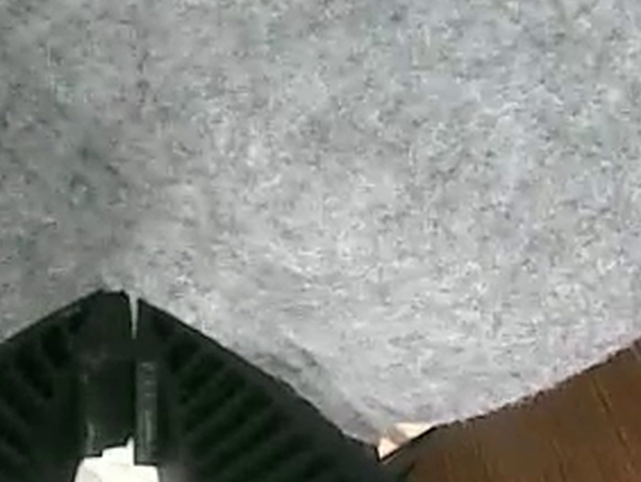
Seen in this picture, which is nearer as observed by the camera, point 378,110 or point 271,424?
point 271,424

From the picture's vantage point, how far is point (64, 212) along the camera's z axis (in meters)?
0.208

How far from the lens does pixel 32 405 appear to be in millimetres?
109

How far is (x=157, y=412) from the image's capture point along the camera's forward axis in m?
0.118

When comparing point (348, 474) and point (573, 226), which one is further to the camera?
point (573, 226)

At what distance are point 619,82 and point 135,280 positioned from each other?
0.104 m

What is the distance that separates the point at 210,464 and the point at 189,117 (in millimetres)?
101

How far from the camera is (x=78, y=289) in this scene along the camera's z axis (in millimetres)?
219

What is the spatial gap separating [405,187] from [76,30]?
0.070 metres

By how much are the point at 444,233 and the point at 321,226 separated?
0.078 feet

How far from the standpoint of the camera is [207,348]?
12.2 centimetres

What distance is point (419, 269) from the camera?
8.20 inches

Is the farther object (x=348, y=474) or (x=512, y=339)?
(x=512, y=339)

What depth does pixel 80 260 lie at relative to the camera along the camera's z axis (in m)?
0.214

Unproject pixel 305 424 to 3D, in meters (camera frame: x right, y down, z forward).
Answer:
(-0.002, 0.019, 0.109)

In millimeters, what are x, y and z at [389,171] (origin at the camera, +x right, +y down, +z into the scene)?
(13, -13, 199)

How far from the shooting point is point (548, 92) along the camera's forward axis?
0.195 metres

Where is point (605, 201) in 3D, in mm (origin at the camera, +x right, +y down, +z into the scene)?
(54, -8, 205)

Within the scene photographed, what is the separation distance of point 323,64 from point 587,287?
0.228 ft

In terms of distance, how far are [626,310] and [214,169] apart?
0.282 ft

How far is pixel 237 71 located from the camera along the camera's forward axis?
0.620 ft
